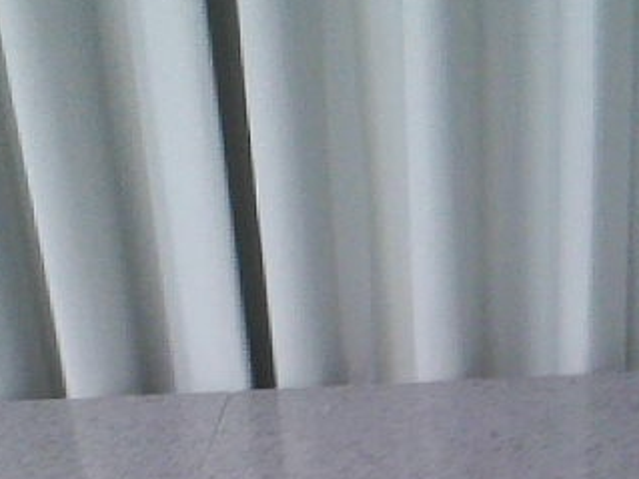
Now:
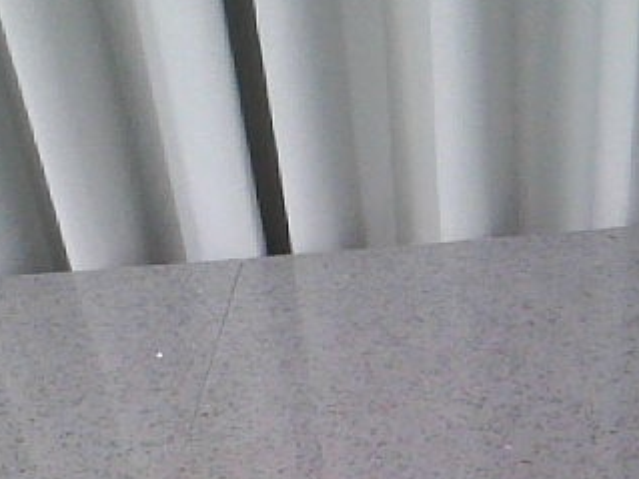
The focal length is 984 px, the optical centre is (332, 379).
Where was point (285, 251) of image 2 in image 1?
[270, 384]
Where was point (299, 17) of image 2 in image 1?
[294, 175]
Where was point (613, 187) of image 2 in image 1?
[575, 336]
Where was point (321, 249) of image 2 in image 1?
[305, 384]
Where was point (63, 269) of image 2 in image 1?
[60, 395]
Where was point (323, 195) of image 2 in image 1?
[309, 334]
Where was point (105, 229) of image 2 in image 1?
[103, 359]
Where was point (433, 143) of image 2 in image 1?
[411, 290]
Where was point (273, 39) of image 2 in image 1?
[269, 193]
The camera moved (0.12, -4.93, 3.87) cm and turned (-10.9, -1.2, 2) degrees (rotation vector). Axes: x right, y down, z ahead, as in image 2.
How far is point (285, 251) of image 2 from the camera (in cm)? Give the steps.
Match in image 1: (270, 384)
Lens distortion: small
With the camera's turn undone = (270, 384) rotated by (10.9, 1.2, -2) degrees = (287, 197)
Disparity in y = 197 − 251 = -54 px
Pixels from centre = 197 − 379 = -182 px
Depth = (focal length × move down − pixels from centre × move ahead) / disparity = (984 × (-4.93) − (-182) × 3.87) / (-54) = (-4851.12 − (-704.34)) / (-54) = -4146.78 / (-54) = 76.8 cm
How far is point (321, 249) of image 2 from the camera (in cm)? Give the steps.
Match in image 1: (305, 384)
Lens distortion: small
With the camera's turn undone = (305, 384) rotated by (10.9, 1.2, -2) degrees = (322, 195)
Disparity in y = 195 − 249 = -54 px
Pixels from centre = 195 − 379 = -184 px
Depth = (focal length × move down − pixels from centre × move ahead) / disparity = (984 × (-4.93) − (-184) × 3.87) / (-54) = (-4851.12 − (-712.08)) / (-54) = -4139.04 / (-54) = 76.6 cm
